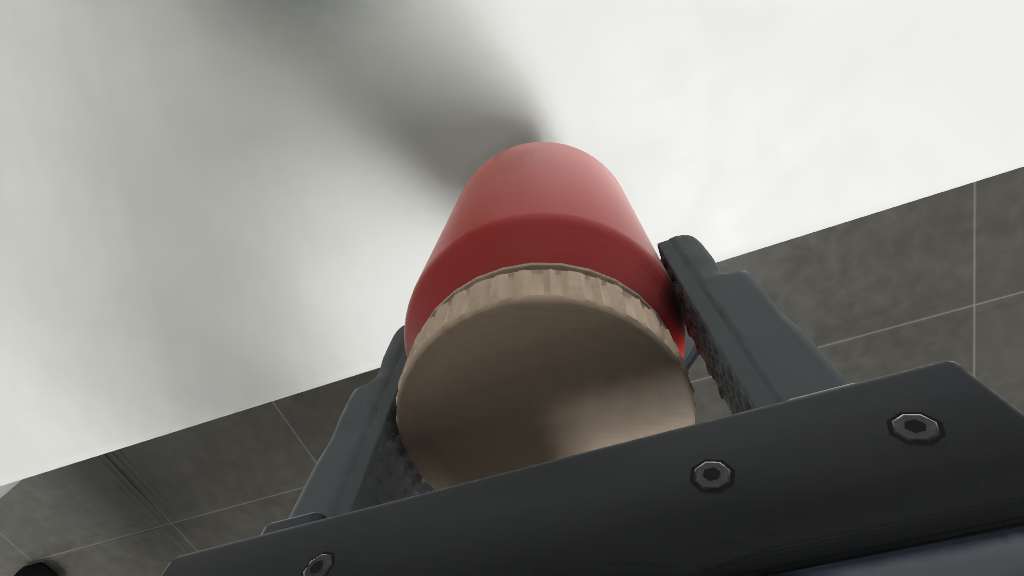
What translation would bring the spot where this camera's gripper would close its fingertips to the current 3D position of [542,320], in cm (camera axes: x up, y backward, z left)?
(0.0, 5.7, 0.5)

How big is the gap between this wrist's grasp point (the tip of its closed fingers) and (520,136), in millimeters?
145

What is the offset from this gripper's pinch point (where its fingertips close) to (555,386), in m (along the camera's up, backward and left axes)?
(-0.014, 0.050, 0.001)

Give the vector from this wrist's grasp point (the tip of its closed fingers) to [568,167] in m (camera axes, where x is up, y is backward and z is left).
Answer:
(0.046, -0.014, -0.008)

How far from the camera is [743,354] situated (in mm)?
92

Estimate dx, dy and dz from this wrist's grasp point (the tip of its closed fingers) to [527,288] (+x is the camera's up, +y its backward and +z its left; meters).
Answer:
(0.007, 0.055, 0.007)

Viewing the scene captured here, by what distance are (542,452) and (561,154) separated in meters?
0.112

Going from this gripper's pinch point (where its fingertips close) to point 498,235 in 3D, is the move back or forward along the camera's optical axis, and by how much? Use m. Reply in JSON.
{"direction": "back", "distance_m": 0.034}

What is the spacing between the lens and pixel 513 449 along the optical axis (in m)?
0.114

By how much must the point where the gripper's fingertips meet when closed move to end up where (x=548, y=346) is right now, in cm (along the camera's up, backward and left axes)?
(-0.5, 5.4, 0.3)

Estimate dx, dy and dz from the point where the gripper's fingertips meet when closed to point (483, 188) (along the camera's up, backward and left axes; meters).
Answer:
(0.038, -0.007, 0.019)

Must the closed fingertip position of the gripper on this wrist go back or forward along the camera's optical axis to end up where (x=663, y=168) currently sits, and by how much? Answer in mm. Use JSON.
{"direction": "forward", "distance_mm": 120}

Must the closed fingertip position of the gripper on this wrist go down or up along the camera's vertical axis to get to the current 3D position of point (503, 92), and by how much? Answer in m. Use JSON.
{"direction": "up", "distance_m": 0.106}

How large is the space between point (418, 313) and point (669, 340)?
0.061 metres

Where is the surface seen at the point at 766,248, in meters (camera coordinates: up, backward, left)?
(0.092, -1.200, -0.594)

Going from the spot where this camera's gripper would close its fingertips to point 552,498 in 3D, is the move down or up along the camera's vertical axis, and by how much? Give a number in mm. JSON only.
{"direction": "down", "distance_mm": 19}

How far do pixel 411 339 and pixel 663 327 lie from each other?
63 millimetres

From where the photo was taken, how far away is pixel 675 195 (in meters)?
0.282

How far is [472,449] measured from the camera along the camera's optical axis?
11.4 cm

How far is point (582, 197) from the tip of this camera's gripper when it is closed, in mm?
36
